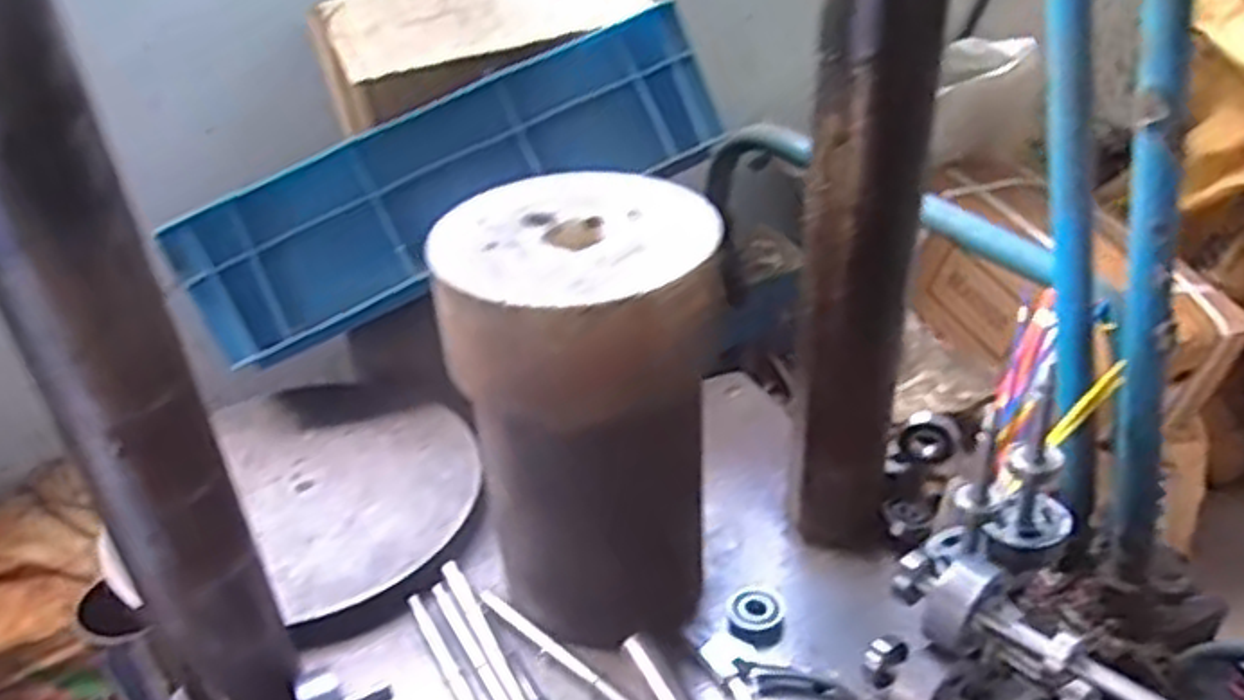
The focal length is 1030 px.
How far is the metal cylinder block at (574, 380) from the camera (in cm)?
59.6
